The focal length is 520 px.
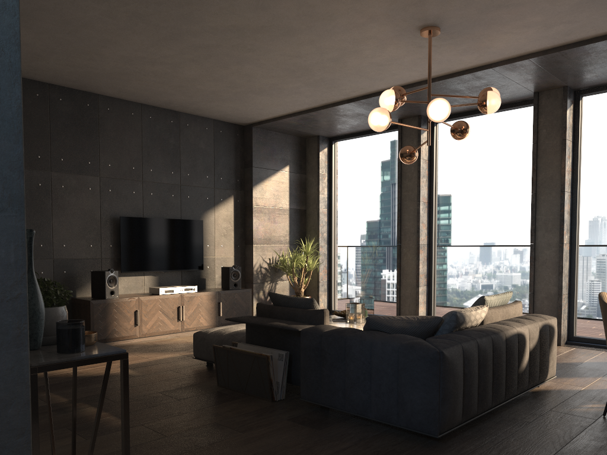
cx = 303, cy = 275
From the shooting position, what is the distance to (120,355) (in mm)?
1680

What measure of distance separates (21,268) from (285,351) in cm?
289

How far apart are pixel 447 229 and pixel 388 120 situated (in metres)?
3.59

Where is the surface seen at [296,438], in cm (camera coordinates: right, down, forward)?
(-4, 99, 316)

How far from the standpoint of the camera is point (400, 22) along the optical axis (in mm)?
4419

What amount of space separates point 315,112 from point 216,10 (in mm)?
3117

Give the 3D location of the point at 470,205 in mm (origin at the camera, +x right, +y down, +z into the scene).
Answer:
(2287, -962, 7173)

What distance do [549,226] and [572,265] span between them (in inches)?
22.0

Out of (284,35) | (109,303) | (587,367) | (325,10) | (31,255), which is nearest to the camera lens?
(31,255)

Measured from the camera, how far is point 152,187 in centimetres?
706

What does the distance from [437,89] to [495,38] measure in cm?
140

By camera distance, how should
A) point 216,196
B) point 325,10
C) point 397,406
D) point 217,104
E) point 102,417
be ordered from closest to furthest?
point 397,406
point 102,417
point 325,10
point 217,104
point 216,196

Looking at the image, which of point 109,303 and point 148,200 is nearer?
point 109,303

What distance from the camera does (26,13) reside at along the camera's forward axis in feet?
14.0

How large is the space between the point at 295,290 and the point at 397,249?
1.75 metres

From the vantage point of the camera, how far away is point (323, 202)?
28.8ft

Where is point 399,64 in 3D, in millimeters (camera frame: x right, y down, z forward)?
(1002, -2193, 5447)

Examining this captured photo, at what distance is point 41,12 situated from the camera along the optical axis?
424cm

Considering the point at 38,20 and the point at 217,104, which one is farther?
the point at 217,104

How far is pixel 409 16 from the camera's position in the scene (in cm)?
431

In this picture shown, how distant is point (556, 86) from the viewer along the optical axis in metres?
6.03

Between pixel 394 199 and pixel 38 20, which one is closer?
pixel 38 20

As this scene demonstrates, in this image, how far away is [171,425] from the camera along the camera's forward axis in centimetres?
340
